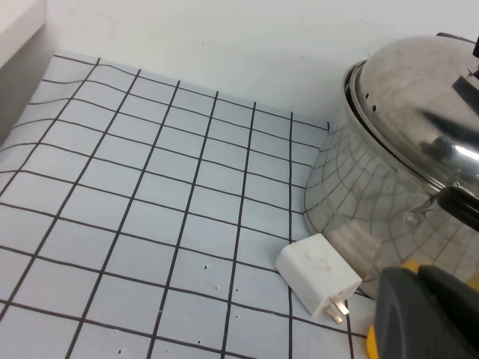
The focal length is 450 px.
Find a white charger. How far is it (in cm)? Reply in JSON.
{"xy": [318, 272], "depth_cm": 40.2}
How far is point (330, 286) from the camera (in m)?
0.390
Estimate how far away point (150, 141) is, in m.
0.534
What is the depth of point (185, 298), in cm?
38.5
